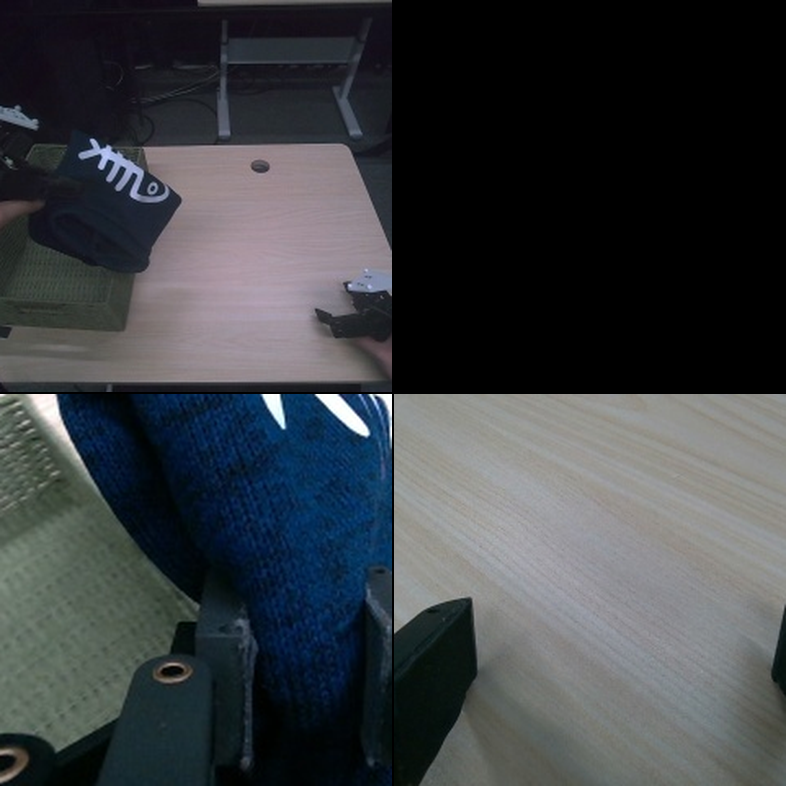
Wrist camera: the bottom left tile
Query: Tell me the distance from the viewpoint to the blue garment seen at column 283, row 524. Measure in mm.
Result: 85 mm
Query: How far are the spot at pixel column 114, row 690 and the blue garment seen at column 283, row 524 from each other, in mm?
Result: 332 mm
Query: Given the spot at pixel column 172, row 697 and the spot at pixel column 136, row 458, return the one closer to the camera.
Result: the spot at pixel column 172, row 697
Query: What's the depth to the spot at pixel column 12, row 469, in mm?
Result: 419 mm
